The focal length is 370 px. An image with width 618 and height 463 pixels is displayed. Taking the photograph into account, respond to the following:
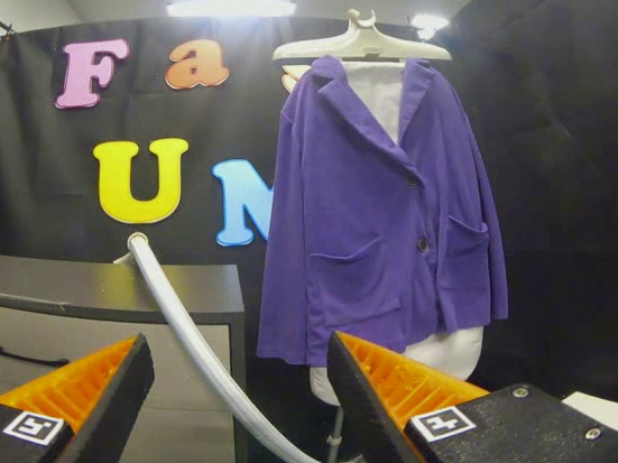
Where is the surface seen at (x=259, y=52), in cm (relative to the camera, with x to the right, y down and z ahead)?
(-15.4, -72.9, 115.6)

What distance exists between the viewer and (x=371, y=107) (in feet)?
2.035

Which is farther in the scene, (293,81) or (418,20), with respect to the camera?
(418,20)

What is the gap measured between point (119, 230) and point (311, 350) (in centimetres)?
77.8

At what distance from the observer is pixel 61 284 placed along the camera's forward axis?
1.386 feet

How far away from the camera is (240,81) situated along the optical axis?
3.743 ft

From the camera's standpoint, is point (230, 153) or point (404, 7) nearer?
point (230, 153)

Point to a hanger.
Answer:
(361,43)

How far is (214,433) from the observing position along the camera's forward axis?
0.381m

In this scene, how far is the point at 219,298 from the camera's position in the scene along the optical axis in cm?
43.6

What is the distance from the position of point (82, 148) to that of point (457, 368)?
1223 mm

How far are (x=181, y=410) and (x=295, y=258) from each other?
12.54 inches

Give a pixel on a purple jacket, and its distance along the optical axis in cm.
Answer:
[378,214], 59.9 cm

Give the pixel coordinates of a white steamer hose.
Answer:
[201, 350]

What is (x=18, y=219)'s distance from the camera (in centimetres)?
88.3

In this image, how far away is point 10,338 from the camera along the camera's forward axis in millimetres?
297

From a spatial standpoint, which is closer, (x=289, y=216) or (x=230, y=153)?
(x=289, y=216)

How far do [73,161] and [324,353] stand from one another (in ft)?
3.256

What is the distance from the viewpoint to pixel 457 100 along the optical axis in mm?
626

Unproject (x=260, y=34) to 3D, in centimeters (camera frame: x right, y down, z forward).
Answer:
(-15.0, -82.9, 116.4)

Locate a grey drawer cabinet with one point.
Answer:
[89,341]
